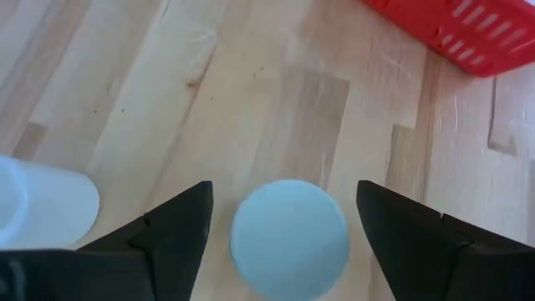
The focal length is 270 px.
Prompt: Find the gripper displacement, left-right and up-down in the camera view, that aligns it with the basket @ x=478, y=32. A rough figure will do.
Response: Right 101 mm, up 63 mm

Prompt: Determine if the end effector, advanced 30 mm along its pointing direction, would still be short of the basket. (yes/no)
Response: Yes

